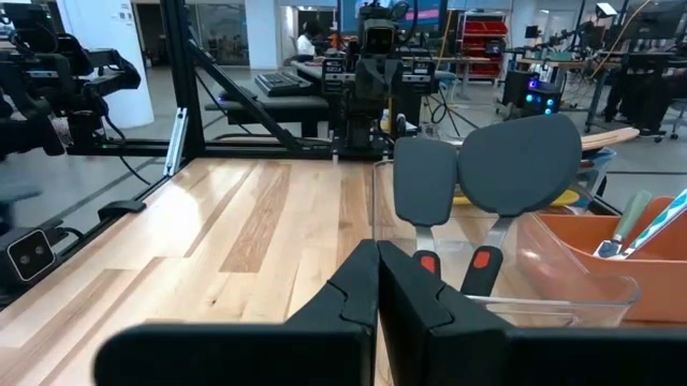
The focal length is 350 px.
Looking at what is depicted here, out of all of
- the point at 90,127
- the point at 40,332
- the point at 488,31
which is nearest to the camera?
the point at 40,332

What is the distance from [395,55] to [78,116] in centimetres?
66.3

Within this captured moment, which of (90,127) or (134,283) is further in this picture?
(90,127)

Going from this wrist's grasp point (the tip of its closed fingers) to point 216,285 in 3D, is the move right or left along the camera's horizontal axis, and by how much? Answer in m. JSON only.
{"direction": "left", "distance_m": 0.148}

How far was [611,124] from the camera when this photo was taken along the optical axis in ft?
13.856

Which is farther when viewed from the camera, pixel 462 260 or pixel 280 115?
pixel 280 115

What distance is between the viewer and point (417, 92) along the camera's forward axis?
60.0cm

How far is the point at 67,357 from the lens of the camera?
11.31 inches

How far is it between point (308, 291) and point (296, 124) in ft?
2.685

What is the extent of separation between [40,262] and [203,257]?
16.5 cm

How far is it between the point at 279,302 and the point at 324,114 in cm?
78.9

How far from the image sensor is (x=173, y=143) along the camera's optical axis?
0.692 metres

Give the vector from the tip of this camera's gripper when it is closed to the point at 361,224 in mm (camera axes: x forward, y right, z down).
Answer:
(398, 14, 25)

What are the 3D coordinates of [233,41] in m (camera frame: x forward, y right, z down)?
(4.687, -1.487, -2.059)

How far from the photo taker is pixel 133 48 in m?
3.587

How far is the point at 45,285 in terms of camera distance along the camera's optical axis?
0.367m

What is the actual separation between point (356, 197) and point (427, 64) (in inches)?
9.99

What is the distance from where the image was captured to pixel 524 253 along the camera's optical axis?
15.58 inches

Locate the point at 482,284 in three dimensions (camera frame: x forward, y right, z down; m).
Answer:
(0.304, 0.120, 0.079)

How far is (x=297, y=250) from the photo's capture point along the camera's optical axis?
443 millimetres

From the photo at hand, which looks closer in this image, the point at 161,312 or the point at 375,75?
the point at 161,312

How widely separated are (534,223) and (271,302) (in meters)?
0.280

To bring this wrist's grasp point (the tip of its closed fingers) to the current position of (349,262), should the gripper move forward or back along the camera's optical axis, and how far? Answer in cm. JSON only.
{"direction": "back", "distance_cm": 2.2}

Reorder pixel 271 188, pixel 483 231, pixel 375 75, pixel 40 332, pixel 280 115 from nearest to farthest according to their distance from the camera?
pixel 40 332
pixel 483 231
pixel 375 75
pixel 271 188
pixel 280 115

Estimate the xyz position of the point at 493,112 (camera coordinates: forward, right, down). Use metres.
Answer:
(5.208, 2.225, -1.229)

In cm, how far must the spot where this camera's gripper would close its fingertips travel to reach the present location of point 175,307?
30.9

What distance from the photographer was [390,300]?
0.082 meters
